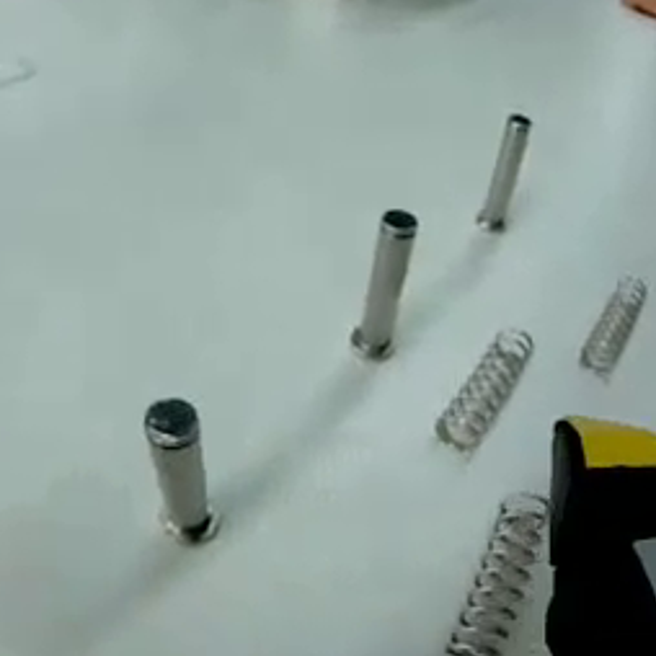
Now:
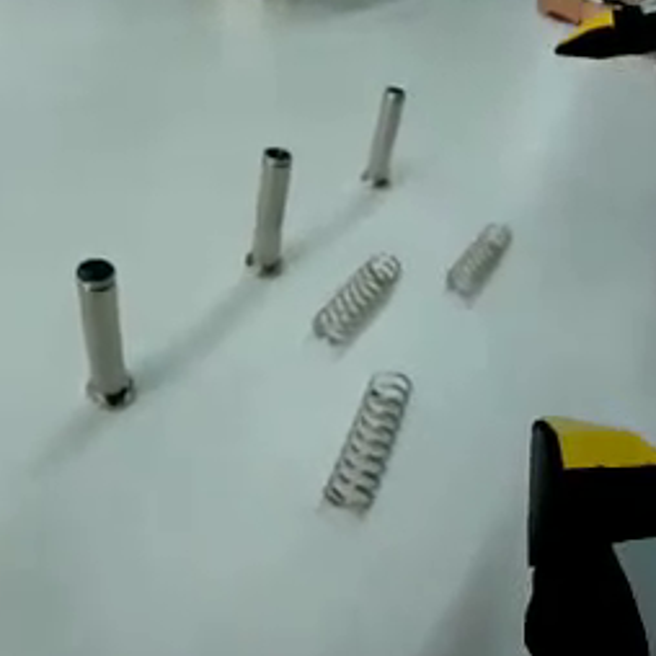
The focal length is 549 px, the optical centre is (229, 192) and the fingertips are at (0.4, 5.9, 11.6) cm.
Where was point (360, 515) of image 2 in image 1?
out of view
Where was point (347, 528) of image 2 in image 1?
out of view
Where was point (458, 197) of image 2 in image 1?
[580, 240]
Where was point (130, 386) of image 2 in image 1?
[213, 517]
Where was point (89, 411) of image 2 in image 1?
[164, 545]
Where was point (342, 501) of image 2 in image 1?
out of view
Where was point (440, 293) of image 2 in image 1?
[573, 371]
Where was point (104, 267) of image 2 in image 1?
[178, 404]
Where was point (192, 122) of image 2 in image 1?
[273, 149]
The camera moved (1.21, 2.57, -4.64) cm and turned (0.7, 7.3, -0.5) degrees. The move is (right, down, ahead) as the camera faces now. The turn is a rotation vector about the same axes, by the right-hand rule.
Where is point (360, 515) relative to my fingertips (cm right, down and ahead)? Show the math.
Same point in image 1: out of view, so can't triangulate
Depth by eye: about 14.5 cm
Right of the camera: about 4.0 cm
Down from the camera: about 10.0 cm
From the fingertips = (right, down, depth) - fingertips = (4.0, 10.0, 14.5) - (0.4, 5.9, 11.6) = (3.6, 4.1, 2.9) cm
Would closing now pinch that exact spot? no
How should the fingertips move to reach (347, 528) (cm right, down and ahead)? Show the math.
Same point in image 1: out of view, so can't triangulate
Depth by eye: about 14.1 cm
Right of the camera: about 3.6 cm
Down from the camera: about 10.2 cm
From the fingertips = (right, down, depth) - fingertips = (3.6, 10.2, 14.1) - (0.4, 5.9, 11.6) = (3.2, 4.3, 2.5) cm
Would closing now pinch that exact spot? no
